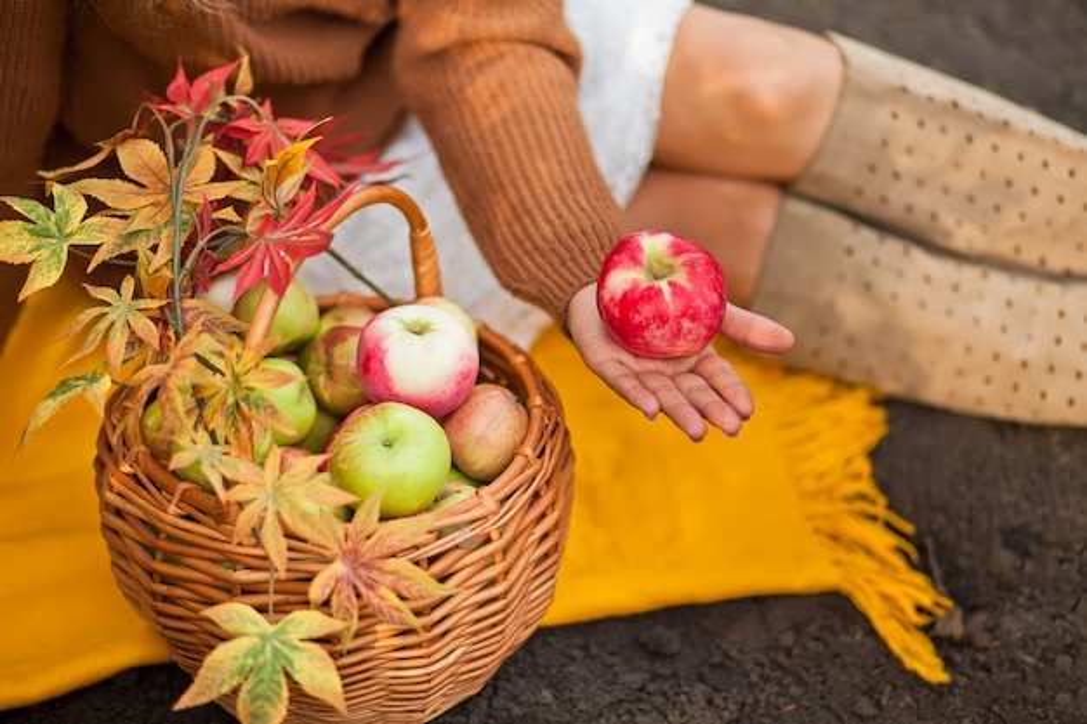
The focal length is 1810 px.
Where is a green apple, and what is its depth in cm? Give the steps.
Pixel: (391, 457)
Endpoints: (334, 440), (445, 474)
Span in pixels = sqrt((445 - 334)^2 + (474 - 440)^2) = 116 px
Real span: about 6.7 cm
Depth = focal length * real span / span in pixels = 1810 * 6.7 / 116 = 104.5 cm
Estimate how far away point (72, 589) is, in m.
1.274
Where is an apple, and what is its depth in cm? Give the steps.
Pixel: (660, 294)
Endpoints: (608, 254), (714, 335)
Span in pixels = sqrt((714 - 608)^2 + (335 - 254)^2) = 133 px
Real span: about 8.2 cm
Depth = focal length * real span / span in pixels = 1810 * 8.2 / 133 = 111.6 cm
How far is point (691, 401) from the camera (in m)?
1.083
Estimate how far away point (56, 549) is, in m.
1.295
